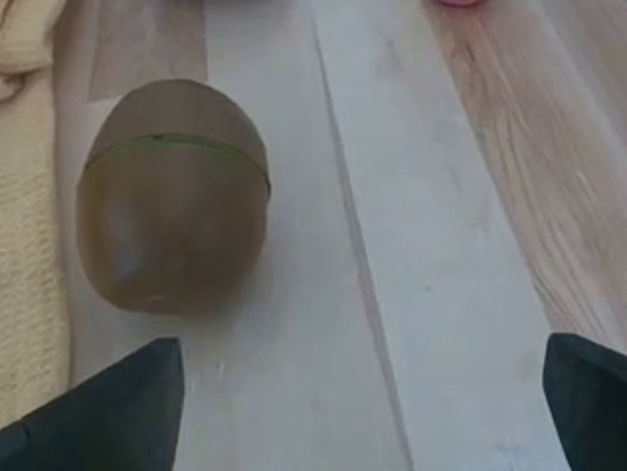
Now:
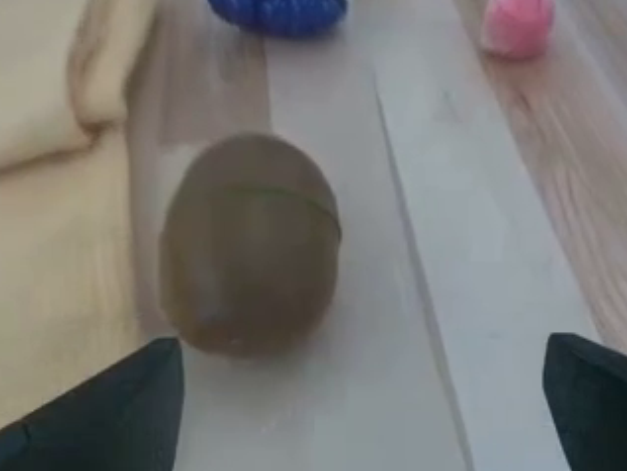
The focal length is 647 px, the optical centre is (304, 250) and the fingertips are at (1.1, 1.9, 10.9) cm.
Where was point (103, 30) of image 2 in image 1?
out of view
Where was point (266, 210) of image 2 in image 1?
[191, 162]
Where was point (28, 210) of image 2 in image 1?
out of view
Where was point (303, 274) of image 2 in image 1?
[229, 229]
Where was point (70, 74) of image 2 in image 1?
out of view
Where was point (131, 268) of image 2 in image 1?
[53, 222]
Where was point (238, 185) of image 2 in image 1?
[162, 135]
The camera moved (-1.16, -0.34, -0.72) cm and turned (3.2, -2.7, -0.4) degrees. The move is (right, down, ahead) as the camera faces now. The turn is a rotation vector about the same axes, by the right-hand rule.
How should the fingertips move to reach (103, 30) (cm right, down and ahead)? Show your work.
Same point in image 1: out of view, so can't triangulate
Estimated depth ≈ 26.8 cm
Right of the camera = (x - centre x) · depth / focal length = (103 - 304) · 26.8 / 647 = -8.3 cm
Down from the camera = (y - centre y) · depth / focal length = (30 - 250) · 26.8 / 647 = -9.1 cm
From the fingertips = (right, down, depth) - fingertips = (-8.3, -9.1, 26.8) - (1.1, 1.9, 10.9) = (-9.4, -11.0, 15.9) cm
Between the fingers? no
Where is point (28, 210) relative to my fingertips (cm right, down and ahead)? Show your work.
Same point in image 1: out of view, so can't triangulate
Estimated depth ≈ 23.1 cm
Right of the camera = (x - centre x) · depth / focal length = (28 - 304) · 23.1 / 647 = -9.9 cm
Down from the camera = (y - centre y) · depth / focal length = (210 - 250) · 23.1 / 647 = -1.4 cm
From the fingertips = (right, down, depth) - fingertips = (-9.9, -1.4, 23.1) - (1.1, 1.9, 10.9) = (-11.0, -3.3, 12.2) cm
Between the fingers? no
